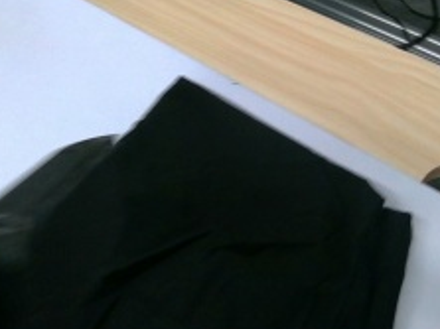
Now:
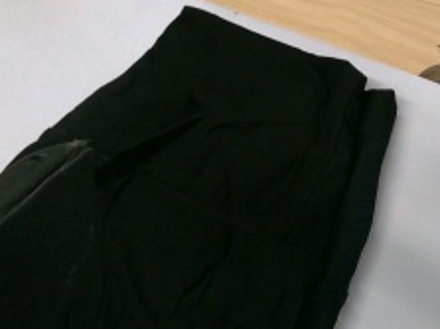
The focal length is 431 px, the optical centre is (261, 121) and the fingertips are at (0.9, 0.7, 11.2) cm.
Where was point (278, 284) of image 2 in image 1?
out of view
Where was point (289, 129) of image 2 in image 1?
[300, 253]
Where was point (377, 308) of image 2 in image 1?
out of view
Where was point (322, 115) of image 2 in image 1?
[337, 239]
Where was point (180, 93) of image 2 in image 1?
[178, 200]
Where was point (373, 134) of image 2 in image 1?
[391, 266]
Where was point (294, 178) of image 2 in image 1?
[308, 319]
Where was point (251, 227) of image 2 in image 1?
out of view
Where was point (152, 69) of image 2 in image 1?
[144, 163]
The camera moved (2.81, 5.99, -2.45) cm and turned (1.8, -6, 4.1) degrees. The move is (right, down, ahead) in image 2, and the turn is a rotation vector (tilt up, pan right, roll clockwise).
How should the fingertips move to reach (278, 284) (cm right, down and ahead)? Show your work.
Same point in image 1: out of view, so can't triangulate
Depth by eye ≈ 17.4 cm
Right of the camera = (x − centre x) × depth ÷ focal length = (278 − 261) × 17.4 ÷ 431 = 0.7 cm
Down from the camera = (y − centre y) × depth ÷ focal length = (284 − 121) × 17.4 ÷ 431 = 6.6 cm
Offset = (right, down, depth) − fingertips = (0.7, 6.6, 17.4) − (0.9, 0.7, 11.2) = (-0.2, 5.9, 6.2) cm
Is that point where the fingertips would close? no
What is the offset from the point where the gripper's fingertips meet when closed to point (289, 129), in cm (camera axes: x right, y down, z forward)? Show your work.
Same point in image 1: (300, 253)
Lens distortion: small
Corrected for the turn = (300, 253) rotated by (-1.8, 6, -4.1) degrees = (357, 265)
Shift in y = 265 − 129 = 136 px
Pixels from centre = 265 − 121 = 144 px
Depth = (focal length × move down − pixels from centre × move ahead) ÷ shift = (431 × 5.99 − 144 × (-2.45)) ÷ 136 = (2581.69 − (-352.8)) ÷ 136 = 2934.49 ÷ 136 = 21.6 cm
Right of the camera = (x − centre x) × depth ÷ focal length = (289 − 261) × 21.6 ÷ 431 = 1.4 cm
Down from the camera = (y − centre y) × depth ÷ focal length = (129 − 121) × 21.6 ÷ 431 = 0.4 cm
Offset = (right, down, depth) − fingertips = (1.4, 0.4, 21.6) − (0.9, 0.7, 11.2) = (0.5, -0.3, 10.4) cm
Is that point where the fingertips would close? no
